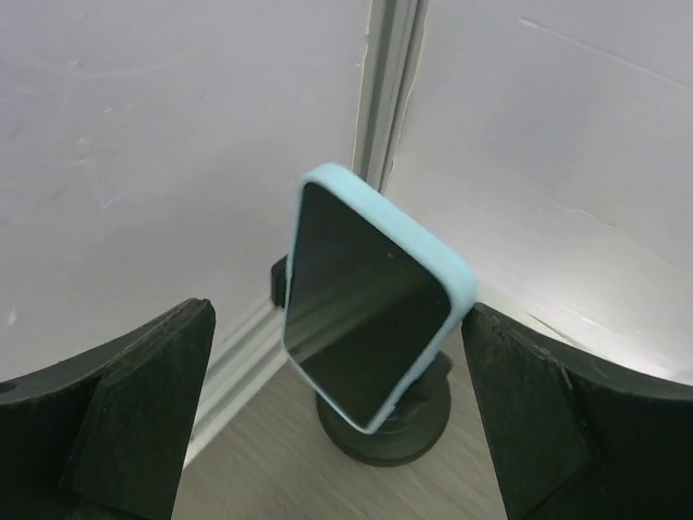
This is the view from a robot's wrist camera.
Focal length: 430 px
**Question:** which one closer to camera, the point at (551, 306) or the point at (69, 220)?
**Answer:** The point at (69, 220).

**Question:** How distant is the point at (197, 442) from the point at (633, 363)? Answer in inches.
**Answer:** Around 15.7 in.

**Question:** What's the depth to the point at (533, 158)? Answer in inches.
**Answer:** Around 13.3 in.

